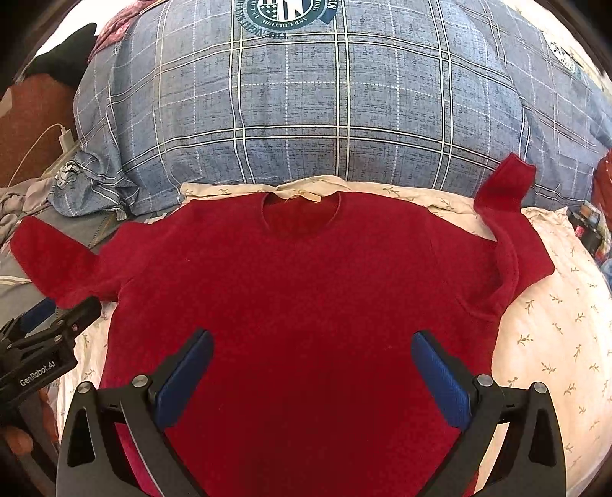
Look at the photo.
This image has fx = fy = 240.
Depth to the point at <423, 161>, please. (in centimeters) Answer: Estimated at 30 cm.
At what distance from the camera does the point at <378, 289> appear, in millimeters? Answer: It's 196 mm away.
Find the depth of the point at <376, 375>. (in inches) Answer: I'd estimate 6 in.
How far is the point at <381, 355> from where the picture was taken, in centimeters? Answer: I'd say 16 cm.
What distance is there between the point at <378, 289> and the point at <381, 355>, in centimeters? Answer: The distance is about 6 cm.
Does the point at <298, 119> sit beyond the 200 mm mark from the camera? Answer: yes
